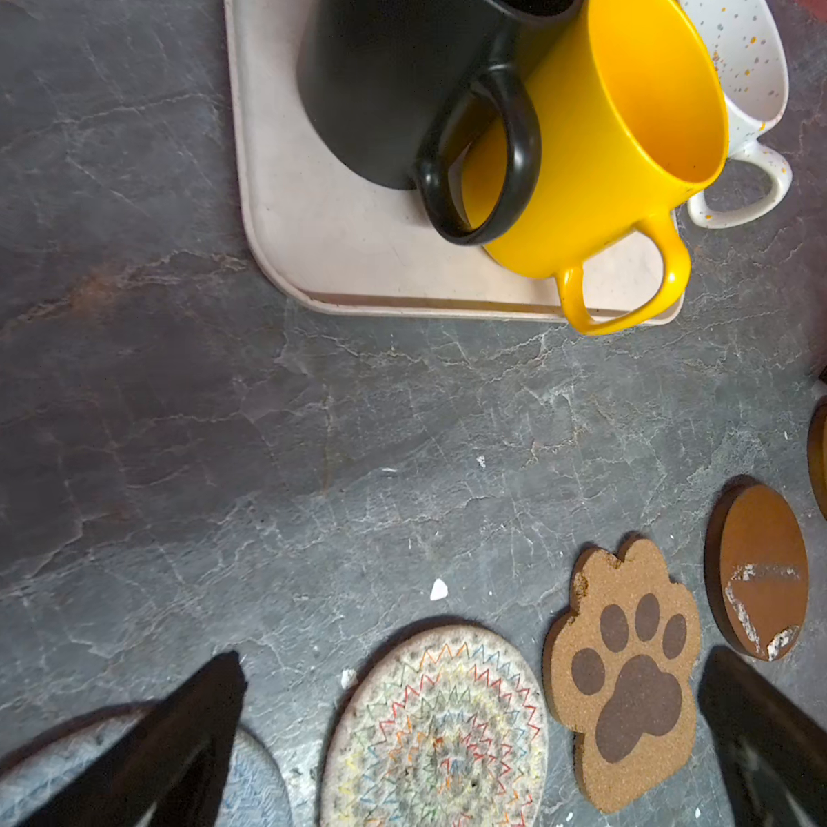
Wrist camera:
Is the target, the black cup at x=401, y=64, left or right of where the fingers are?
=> left
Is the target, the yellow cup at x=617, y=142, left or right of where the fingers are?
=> right
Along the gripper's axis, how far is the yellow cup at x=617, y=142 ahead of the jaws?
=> approx. 4.8 in
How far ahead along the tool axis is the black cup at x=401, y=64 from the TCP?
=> approx. 5.2 in
